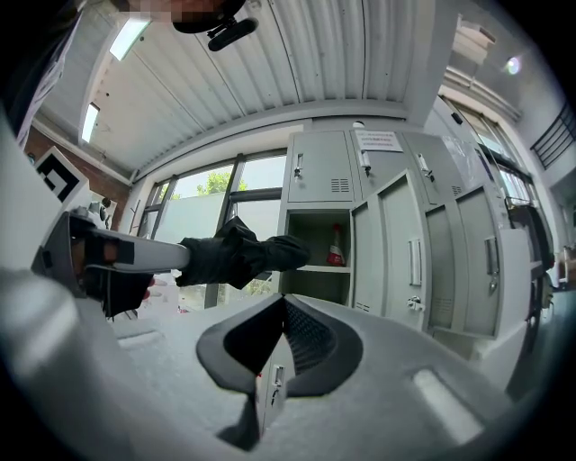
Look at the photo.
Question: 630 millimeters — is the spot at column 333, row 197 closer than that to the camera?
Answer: Yes.

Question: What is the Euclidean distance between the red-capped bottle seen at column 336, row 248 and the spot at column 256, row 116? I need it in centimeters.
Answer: 170.2 centimeters.

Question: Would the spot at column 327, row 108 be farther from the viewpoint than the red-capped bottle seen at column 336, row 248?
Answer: Yes.

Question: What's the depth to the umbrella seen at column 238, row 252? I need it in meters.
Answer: 0.173 meters.

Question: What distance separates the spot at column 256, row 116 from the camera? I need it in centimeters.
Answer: 132.8 centimeters.

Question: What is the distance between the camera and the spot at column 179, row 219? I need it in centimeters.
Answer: 177.6 centimeters.

